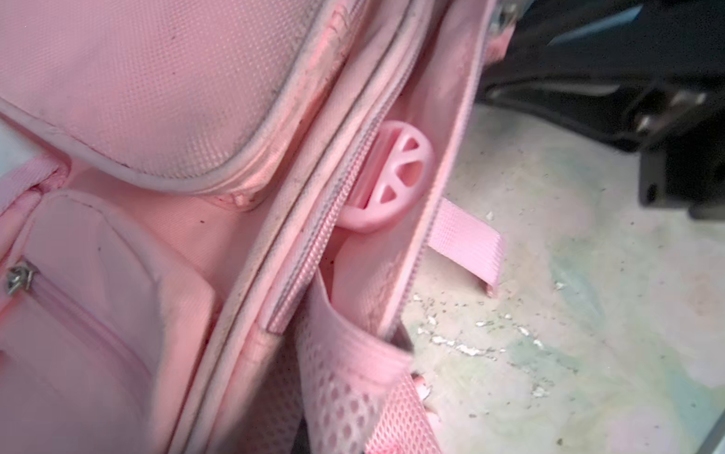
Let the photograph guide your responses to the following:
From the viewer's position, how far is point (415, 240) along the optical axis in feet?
0.27

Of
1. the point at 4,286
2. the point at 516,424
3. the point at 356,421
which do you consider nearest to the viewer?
the point at 356,421

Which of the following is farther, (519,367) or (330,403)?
(519,367)

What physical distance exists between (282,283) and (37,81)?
0.479ft

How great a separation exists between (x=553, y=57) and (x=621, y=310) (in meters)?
0.20

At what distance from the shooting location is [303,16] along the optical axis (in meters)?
0.10

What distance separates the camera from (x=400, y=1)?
94 mm

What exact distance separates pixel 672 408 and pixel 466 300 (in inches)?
5.71

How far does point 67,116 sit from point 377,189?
5.17 inches

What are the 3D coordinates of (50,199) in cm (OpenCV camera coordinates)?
(-13.5, -1.1, 12.0)

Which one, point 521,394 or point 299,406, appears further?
point 521,394

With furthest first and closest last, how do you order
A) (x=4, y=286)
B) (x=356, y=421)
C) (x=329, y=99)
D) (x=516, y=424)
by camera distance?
(x=516, y=424), (x=4, y=286), (x=329, y=99), (x=356, y=421)

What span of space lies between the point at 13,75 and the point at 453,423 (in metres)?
0.29

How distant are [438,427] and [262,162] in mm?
185

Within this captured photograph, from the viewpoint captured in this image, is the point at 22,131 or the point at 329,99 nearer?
the point at 329,99

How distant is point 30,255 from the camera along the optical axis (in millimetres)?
115

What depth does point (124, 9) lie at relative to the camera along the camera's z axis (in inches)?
4.63

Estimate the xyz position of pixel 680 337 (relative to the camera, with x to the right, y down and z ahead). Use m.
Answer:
(0.212, 0.069, 0.239)

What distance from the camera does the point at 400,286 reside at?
0.253 ft

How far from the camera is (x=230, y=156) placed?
0.309 feet

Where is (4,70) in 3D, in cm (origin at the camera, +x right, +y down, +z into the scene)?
(-16.3, -6.7, 12.6)

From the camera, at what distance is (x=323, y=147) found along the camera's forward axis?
8.7 centimetres

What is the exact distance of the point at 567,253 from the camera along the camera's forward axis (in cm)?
23.9
